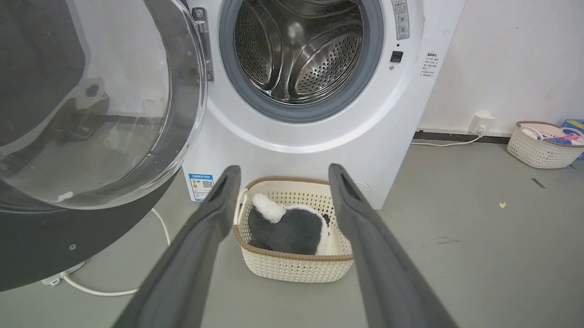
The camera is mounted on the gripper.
> Any idea how far point [331, 290] is from point [295, 181] in millimeters? No need to be exact.
285 mm.
> What's the camera depth reading for point [406, 217] in millimeters? No need to be exact.
743 mm.
> Report the depth value at point [331, 290]. Measure in millimeters. No need to be exact.
534 mm.
> is point [125, 181] behind point [514, 109] depth-wise
No.
> Distance of point [295, 181] from the lens in millimeters? No need to be exact.
631 mm.
> I need to know if point [143, 249] is closer than 300 mm to the camera.
No.
> How far does the camera sit from point [485, 248] in millimeters? No need to be exact.
653 mm.
> What's the 3D distance point [125, 181] to point [143, 249] in millimeters? No need to be exact.
438 mm.
